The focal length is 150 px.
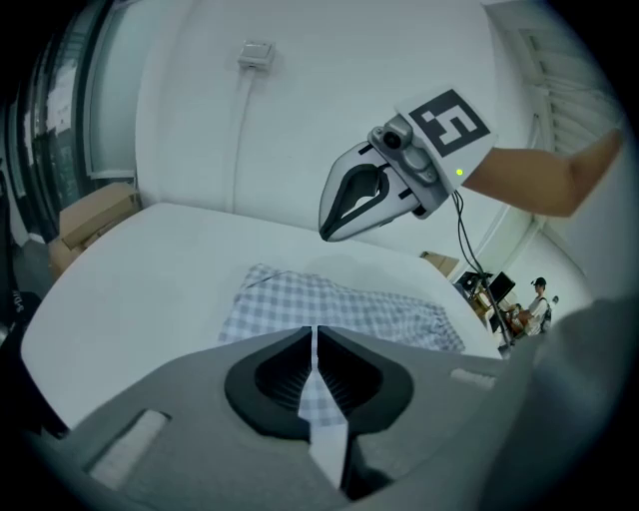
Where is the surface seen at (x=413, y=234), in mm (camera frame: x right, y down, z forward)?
(509, -106, 718)

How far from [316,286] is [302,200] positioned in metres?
0.351

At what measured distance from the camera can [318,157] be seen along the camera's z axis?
0.437m

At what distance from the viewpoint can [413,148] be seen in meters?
0.107

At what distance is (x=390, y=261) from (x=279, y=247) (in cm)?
37.1

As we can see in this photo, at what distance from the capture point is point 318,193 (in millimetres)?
507

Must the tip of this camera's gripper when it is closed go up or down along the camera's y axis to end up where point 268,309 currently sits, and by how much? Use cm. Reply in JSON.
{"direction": "down", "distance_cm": 3.4}

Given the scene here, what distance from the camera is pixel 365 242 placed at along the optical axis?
67.8 cm

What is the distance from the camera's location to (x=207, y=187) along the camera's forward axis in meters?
0.418

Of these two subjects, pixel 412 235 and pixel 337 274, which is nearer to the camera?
pixel 337 274

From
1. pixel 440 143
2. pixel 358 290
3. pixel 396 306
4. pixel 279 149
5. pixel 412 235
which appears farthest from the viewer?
pixel 412 235

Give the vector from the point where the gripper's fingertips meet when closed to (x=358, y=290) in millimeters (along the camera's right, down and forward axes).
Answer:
(85, 30, 218)

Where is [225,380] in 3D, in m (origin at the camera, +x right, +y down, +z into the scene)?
(-0.034, 0.047, 0.040)

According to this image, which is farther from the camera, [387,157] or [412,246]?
[412,246]

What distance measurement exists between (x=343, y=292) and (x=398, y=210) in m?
0.190

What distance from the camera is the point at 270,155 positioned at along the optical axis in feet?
1.344

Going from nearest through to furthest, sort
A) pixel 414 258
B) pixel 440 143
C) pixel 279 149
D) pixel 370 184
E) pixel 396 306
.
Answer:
pixel 440 143
pixel 370 184
pixel 396 306
pixel 279 149
pixel 414 258

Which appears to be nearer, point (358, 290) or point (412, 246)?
point (358, 290)

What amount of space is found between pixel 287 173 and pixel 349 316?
1.490 ft

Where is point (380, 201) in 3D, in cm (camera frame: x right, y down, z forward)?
(6.2, -5.2, 13.7)

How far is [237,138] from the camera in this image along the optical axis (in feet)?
1.172

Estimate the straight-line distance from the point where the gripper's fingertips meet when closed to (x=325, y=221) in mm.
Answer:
100

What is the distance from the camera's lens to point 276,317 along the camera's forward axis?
215 mm

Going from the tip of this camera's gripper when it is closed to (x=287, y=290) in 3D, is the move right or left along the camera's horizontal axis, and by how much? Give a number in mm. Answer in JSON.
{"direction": "left", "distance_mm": 61}

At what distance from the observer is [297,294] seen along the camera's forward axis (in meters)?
0.251

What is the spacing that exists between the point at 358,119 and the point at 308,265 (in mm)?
485

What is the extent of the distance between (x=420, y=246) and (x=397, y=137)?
0.876m
